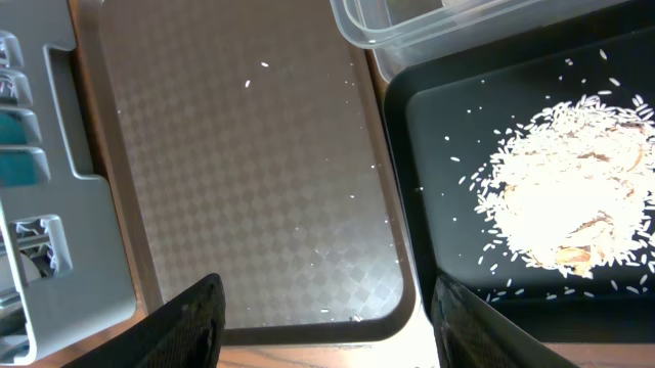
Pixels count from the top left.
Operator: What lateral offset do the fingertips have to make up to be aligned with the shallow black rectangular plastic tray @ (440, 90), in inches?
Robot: Looks like 3.3 in right.
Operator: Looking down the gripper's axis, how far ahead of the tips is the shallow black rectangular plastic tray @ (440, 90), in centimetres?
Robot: 17.9 cm.
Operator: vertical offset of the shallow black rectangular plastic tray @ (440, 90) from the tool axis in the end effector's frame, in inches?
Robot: Move the gripper 1.2 in up.
